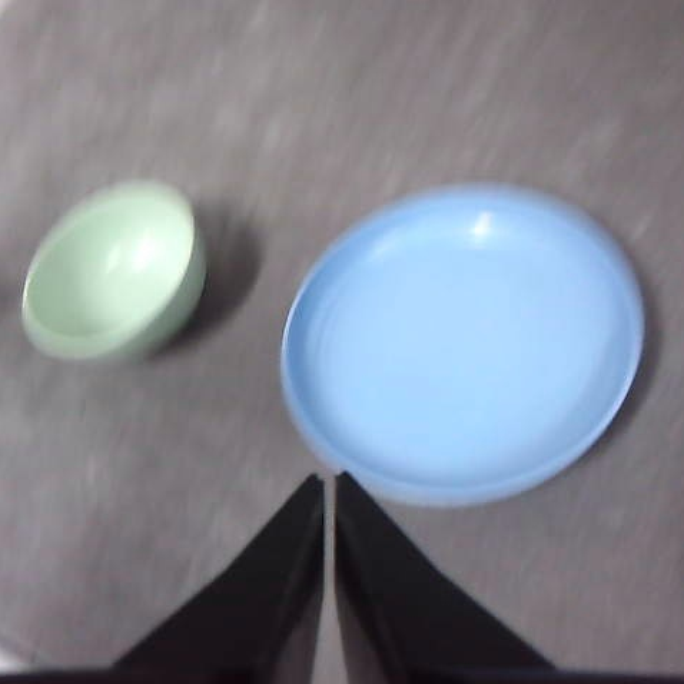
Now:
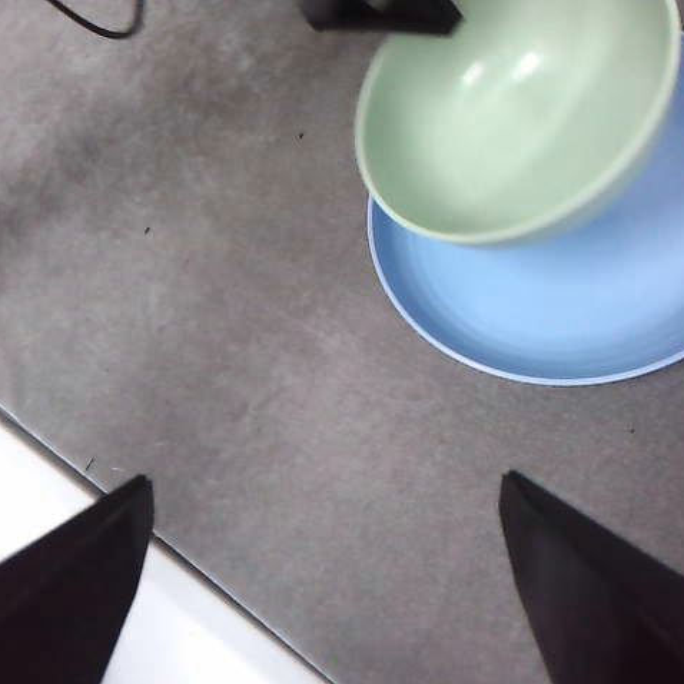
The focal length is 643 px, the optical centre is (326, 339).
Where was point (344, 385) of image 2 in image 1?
hidden
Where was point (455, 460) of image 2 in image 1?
hidden
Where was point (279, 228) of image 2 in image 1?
[206, 388]
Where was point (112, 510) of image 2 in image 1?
on the gripper
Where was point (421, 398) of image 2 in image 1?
hidden
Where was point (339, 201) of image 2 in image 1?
[258, 358]
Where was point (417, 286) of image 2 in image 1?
[333, 426]
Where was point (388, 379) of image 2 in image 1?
hidden
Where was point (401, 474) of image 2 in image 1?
hidden
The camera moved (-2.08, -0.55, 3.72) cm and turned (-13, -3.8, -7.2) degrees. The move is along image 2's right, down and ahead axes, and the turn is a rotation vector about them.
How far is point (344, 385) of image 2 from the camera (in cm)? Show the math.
Match in image 1: hidden, so can't triangulate
Estimated depth ≈ 35.9 cm
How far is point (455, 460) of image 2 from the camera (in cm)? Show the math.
Match in image 1: hidden, so can't triangulate
Estimated depth ≈ 32.7 cm
